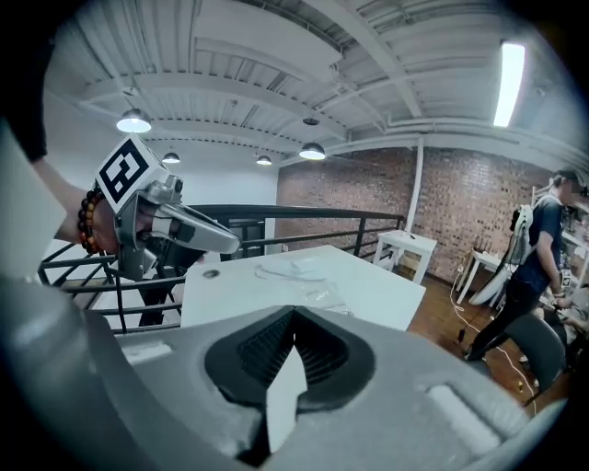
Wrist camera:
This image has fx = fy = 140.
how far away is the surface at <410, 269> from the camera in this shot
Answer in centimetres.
199.1 cm
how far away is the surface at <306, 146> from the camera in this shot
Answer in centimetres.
225.7 cm
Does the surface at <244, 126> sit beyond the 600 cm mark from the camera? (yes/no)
no
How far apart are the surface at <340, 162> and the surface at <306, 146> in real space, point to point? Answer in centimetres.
154.9 cm
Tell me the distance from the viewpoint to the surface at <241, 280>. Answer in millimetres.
445 mm
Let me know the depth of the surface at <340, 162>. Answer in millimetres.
3367 mm
